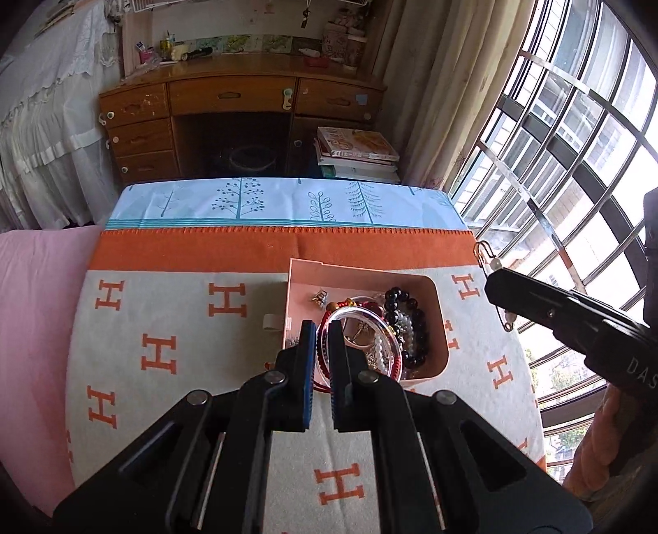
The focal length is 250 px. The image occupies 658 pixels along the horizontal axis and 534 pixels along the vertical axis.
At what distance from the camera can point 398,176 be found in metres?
0.810

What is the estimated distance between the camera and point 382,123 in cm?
90.5

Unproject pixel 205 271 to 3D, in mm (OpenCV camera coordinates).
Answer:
(-150, 16, 301)

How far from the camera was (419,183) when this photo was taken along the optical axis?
0.702 meters

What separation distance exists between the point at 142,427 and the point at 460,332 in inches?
16.40

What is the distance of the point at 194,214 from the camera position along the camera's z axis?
35.3 centimetres

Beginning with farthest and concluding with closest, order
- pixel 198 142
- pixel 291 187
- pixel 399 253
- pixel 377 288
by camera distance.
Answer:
pixel 198 142 > pixel 291 187 > pixel 399 253 > pixel 377 288

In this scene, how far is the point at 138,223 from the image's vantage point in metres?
0.324

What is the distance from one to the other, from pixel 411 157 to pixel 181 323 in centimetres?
74.6

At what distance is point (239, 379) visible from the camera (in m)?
0.234

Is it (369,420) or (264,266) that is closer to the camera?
(369,420)

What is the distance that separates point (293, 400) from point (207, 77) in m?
1.016

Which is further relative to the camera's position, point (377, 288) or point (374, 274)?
point (377, 288)

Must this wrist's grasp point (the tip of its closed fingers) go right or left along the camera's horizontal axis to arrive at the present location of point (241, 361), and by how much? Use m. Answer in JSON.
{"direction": "left", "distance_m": 0.087}

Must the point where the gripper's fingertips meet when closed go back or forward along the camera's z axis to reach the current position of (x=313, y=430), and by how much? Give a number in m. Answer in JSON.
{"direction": "forward", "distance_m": 0.085}

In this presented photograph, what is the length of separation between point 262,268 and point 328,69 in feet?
3.169

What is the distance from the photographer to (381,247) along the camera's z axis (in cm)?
37.5

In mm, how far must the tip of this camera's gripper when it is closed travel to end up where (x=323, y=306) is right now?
169

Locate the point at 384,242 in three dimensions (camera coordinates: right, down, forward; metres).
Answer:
(0.094, -0.024, 0.381)

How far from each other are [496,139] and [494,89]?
0.320m

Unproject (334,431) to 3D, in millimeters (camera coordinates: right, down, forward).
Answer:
(12, 179, 217)

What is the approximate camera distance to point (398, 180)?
80.1 centimetres

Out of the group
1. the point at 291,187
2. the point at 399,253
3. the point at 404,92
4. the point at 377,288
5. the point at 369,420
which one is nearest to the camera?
the point at 369,420

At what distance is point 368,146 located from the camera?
770 mm

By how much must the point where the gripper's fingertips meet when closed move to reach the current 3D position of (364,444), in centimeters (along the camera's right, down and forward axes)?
(4.4, 16.1, 8.1)

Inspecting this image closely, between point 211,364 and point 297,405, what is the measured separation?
209 mm

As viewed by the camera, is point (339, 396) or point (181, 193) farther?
point (181, 193)
